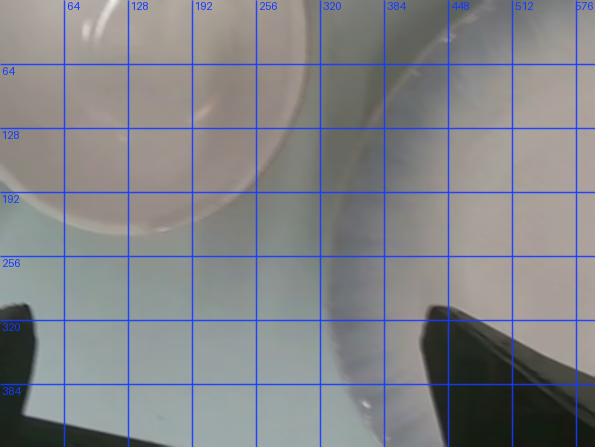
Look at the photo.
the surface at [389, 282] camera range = 238 millimeters.
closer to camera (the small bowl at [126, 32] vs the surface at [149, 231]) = The surface at [149, 231].
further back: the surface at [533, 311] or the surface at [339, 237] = The surface at [533, 311].
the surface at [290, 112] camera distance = 225 millimeters.
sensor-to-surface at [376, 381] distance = 238 millimeters.
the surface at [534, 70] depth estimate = 231 millimeters.
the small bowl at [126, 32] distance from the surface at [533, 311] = 187 millimeters.
